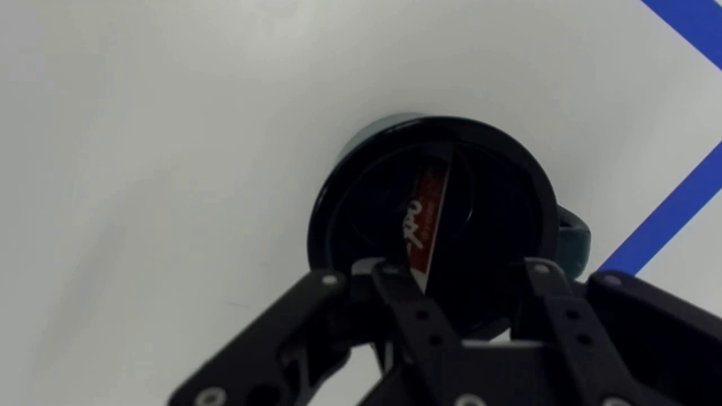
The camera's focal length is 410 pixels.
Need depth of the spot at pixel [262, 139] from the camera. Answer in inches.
The distance between the lens and the spot at pixel [262, 139] is 9.7 inches.

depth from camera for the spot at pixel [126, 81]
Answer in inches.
Looking through the camera, the spot at pixel [126, 81] is about 9.2 inches away.

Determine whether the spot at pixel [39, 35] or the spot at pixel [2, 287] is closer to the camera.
Looking at the spot at pixel [39, 35] and the spot at pixel [2, 287], what sits nearer the lens is the spot at pixel [39, 35].

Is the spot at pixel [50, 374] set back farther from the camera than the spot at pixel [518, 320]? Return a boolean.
true

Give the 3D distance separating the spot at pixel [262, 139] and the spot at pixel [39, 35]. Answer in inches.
The spot at pixel [39, 35] lies at a distance from the spot at pixel [262, 139] of about 5.1 inches.

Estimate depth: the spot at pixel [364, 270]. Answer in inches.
Relative to the camera, the spot at pixel [364, 270] sits at a depth of 5.2 inches.

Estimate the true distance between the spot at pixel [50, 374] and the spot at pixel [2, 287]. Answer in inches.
The spot at pixel [2, 287] lies at a distance from the spot at pixel [50, 374] of about 2.8 inches.

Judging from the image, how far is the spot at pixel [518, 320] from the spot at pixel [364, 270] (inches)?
The distance separating the spot at pixel [518, 320] and the spot at pixel [364, 270] is roughly 2.0 inches.

